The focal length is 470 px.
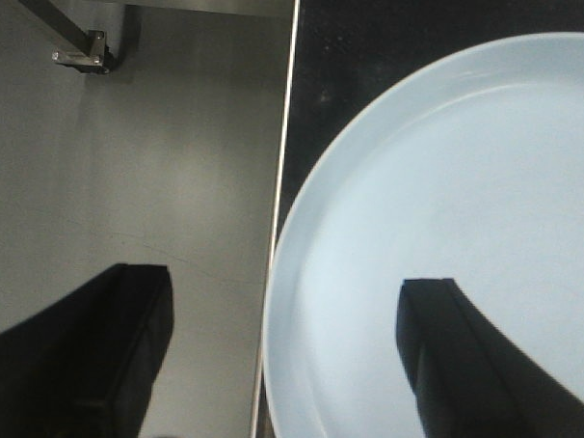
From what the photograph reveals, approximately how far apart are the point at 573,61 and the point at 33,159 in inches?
41.91

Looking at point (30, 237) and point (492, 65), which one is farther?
point (30, 237)

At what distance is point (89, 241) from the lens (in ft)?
3.247

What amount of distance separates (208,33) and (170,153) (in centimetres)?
27.2

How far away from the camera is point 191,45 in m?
1.004

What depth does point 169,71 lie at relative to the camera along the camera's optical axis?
3.288 feet

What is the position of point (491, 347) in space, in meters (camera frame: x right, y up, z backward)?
(0.036, -0.023, -0.090)

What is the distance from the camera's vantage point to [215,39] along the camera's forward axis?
100.2 centimetres

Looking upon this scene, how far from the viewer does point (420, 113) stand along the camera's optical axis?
0.165 m

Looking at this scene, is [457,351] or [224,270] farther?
[224,270]

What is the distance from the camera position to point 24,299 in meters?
0.990

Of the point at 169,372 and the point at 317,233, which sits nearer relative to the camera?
the point at 317,233

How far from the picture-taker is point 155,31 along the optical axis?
3.307 feet

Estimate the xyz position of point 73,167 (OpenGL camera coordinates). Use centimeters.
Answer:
(-46.0, 10.9, -99.9)

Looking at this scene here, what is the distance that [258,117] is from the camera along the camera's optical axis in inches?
38.97

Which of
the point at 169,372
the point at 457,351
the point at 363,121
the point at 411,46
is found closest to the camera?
the point at 457,351

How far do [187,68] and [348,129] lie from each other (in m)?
0.934

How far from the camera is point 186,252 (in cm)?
98.2

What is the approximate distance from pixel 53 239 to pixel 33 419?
102.9cm

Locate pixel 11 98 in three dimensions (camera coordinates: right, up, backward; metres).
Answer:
(-0.605, 0.259, -1.011)

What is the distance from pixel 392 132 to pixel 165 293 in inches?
3.77

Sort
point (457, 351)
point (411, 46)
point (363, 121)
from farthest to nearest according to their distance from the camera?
point (411, 46)
point (363, 121)
point (457, 351)

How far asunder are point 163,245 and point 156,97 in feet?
1.028
